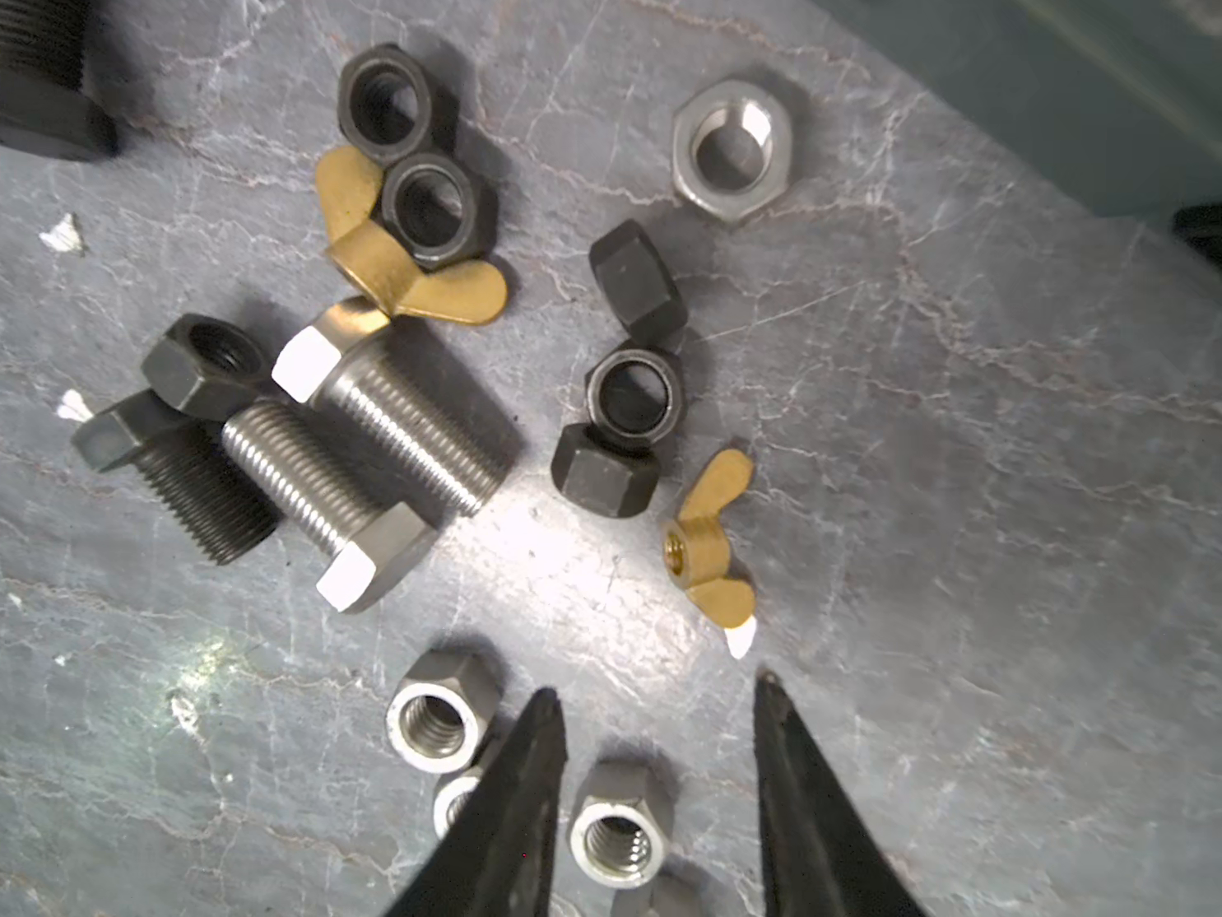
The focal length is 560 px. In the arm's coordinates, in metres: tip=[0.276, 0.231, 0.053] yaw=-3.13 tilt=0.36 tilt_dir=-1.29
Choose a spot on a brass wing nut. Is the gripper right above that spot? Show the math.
Brass wing nut: pixel (460, 294)
Going straight down, the gripper lands at: (680, 608)
Offset right in the picture ≈ -0.049 m
Offset up in the picture ≈ 0.072 m
Picture right, in the arm's axes = (cos(yaw), sin(yaw)) = (cos(-3.13), sin(-3.13)) = (-1.000, -0.012)
Picture up, in the arm's axes = (-sin(yaw), cos(yaw)) = (0.012, -1.000)
Move = offset right × picture right + offset up × picture up = -0.049 × (-1.000, -0.012) + 0.072 × (0.012, -1.000) = (0.050, -0.071) m
Target = tip + move = (0.276, 0.231) + (0.050, -0.071) = (0.326, 0.160) m
Length of the move = √(0.050² + (-0.071)²) = 0.087 m
Lined up (within 0.02 m)? 0.087 ≥ 0.02, so no
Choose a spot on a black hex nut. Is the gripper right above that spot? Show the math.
Black hex nut: pixel (624, 260)
Going straight down, the gripper lands at: (680, 608)
Offset right in the picture ≈ -0.010 m
Offset up in the picture ≈ 0.076 m
Picture right, in the arm's axes = (cos(yaw), sin(yaw)) = (cos(-3.13), sin(-3.13)) = (-1.000, -0.012)
Picture up, in the arm's axes = (-sin(yaw), cos(yaw)) = (0.012, -1.000)
Move = offset right × picture right + offset up × picture up = -0.010 × (-1.000, -0.012) + 0.076 × (0.012, -1.000) = (0.011, -0.076) m
Target = tip + move = (0.276, 0.231) + (0.011, -0.076) = (0.287, 0.155) m
Length of the move = √(0.011² + (-0.076)²) = 0.077 m
Lined up (within 0.02 m)? 0.077 ≥ 0.02, so no
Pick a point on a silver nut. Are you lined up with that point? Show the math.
Silver nut: pixel (443, 705)
Going straight down, the gripper lands at: (680, 608)
Offset right in the picture ≈ -0.062 m
Offset up in the picture ≈ -0.027 m
Picture right, in the arm's axes = (cos(yaw), sin(yaw)) = (cos(-3.13), sin(-3.13)) = (-1.000, -0.012)
Picture up, in the arm's axes = (-sin(yaw), cos(yaw)) = (0.012, -1.000)
Move = offset right × picture right + offset up × picture up = -0.062 × (-1.000, -0.012) + (-0.027) × (0.012, -1.000) = (0.062, 0.028) m
Target = tip + move = (0.276, 0.231) + (0.062, 0.028) = (0.338, 0.259) m
Length of the move = √(0.062² + 0.028²) = 0.068 m
Lined up (within 0.02 m)? 0.068 ≥ 0.02, so no
